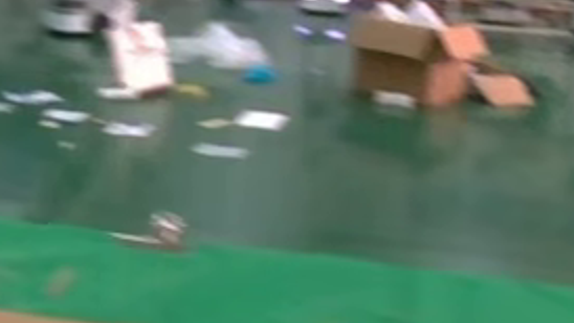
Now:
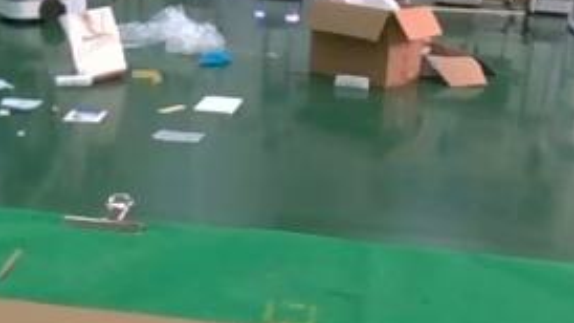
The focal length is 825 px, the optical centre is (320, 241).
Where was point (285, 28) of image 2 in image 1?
[329, 44]
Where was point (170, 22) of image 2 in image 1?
[214, 37]
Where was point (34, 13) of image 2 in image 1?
[82, 27]
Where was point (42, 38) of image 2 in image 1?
[90, 52]
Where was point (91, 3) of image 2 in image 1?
[137, 17]
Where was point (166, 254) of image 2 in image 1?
[213, 276]
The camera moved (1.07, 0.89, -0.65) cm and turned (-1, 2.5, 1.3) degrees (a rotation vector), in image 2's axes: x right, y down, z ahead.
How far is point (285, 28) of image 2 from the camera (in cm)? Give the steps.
Match in image 1: (329, 44)
Lens distortion: small
Without the rotation = (329, 44) rotated by (1, -2.5, -1.3) degrees = (288, 29)
Shift in x = 288 - 285 = 3 px, too small to triangulate
Depth ~ 534.3 cm
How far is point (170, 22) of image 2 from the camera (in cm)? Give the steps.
Match in image 1: (214, 37)
Lens distortion: small
Without the rotation = (214, 37) rotated by (1, -2.5, -1.3) degrees = (172, 23)
Shift in x = 172 - 170 = 2 px, too small to triangulate
Depth ~ 505.9 cm
